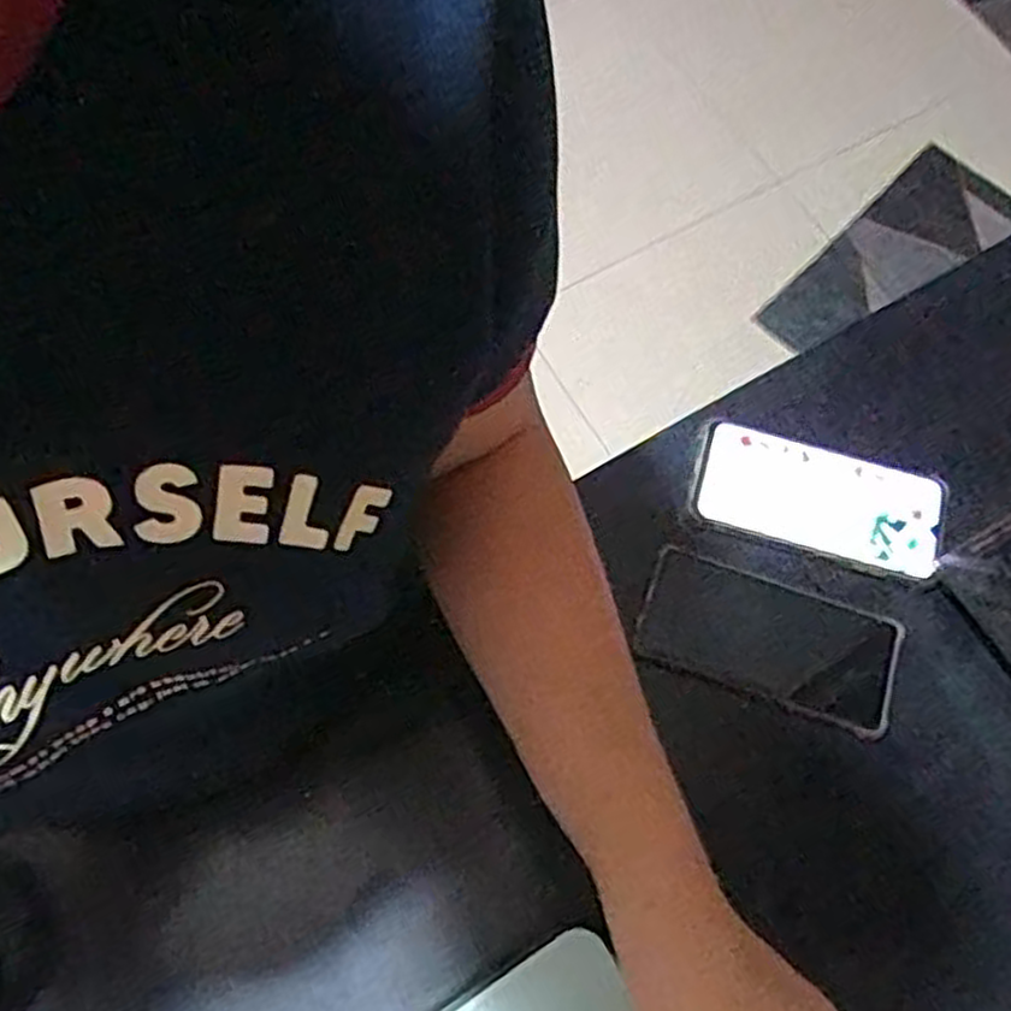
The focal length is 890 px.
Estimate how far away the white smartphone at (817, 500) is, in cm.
59.1
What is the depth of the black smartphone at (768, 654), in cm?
56.1
